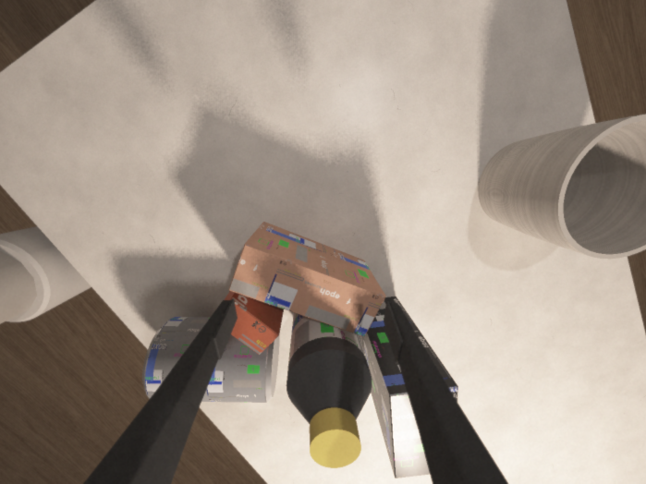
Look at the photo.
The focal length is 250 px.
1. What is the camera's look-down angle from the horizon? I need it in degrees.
73
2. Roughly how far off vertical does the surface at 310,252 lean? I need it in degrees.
0
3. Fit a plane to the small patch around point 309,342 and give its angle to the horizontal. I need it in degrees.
90
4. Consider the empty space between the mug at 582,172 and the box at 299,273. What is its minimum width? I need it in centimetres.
12
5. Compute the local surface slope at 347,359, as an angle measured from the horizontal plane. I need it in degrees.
56
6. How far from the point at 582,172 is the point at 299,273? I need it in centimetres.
27
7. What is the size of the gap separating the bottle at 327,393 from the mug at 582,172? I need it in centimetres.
16
